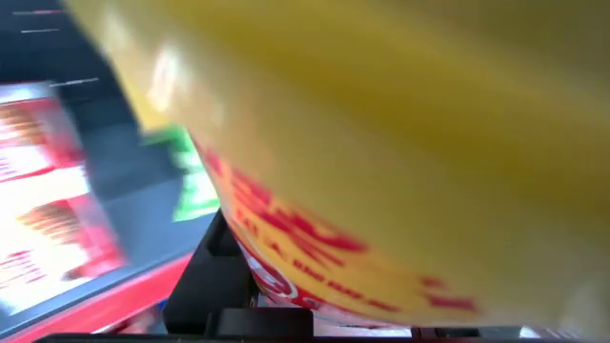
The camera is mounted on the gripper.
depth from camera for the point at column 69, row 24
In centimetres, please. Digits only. 41.5
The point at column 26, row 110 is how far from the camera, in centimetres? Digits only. 35.3
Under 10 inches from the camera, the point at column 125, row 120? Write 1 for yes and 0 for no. 0
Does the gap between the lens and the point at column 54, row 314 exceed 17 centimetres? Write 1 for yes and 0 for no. 1
